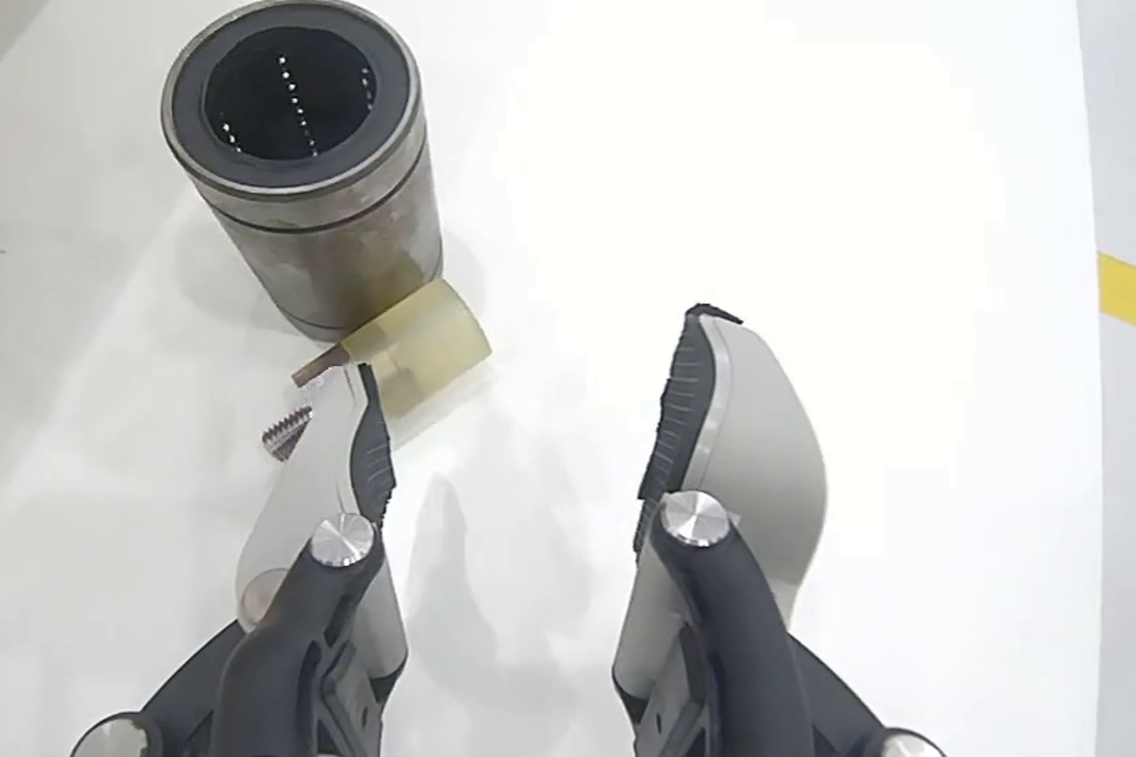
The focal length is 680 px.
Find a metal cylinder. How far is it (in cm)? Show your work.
Position in the image: (290, 101)
Edge pixels: (232, 13), (416, 289)
Size in the image = √((416 − 232)² + (289 − 13)²) = 332 px
Physical size ≈ 7.5 cm
Depth = focal length × physical size ÷ size in the image = 680 × 7.5 ÷ 332 = 15.4 cm
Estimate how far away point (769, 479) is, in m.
0.090
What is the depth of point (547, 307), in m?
0.196
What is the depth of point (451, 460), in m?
0.179
